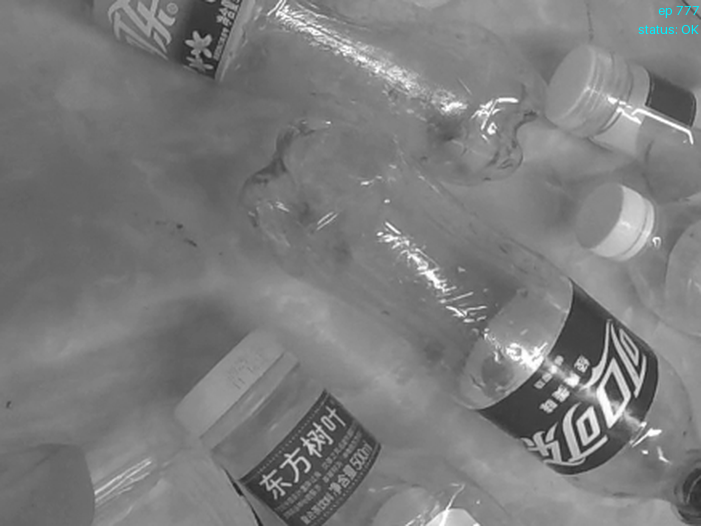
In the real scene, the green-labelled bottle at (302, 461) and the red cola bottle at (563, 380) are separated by 9.2cm, point to point.
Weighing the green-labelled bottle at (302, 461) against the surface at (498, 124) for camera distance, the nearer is the green-labelled bottle at (302, 461).
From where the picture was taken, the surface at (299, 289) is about 25.1cm away.
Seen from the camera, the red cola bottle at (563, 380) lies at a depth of 21.3cm.
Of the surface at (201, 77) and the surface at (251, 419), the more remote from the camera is the surface at (201, 77).
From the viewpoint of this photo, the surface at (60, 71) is 23.6cm away.
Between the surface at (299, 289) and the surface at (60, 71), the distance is 11.9cm.
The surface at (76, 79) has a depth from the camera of 23.7cm.
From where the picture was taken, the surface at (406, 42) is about 22.8cm away.
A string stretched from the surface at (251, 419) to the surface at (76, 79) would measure 14.2cm.
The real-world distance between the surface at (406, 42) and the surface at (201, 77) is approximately 8.4cm.
